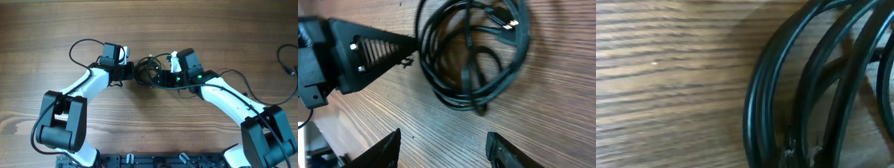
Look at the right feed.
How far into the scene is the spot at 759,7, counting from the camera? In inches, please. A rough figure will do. 5 inches
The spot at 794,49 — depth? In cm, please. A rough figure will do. 13 centimeters
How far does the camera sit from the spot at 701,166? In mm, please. 125 millimeters
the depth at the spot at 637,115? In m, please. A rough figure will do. 0.11 meters
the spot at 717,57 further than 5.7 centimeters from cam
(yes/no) Yes
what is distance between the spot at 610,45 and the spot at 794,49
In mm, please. 64 millimeters
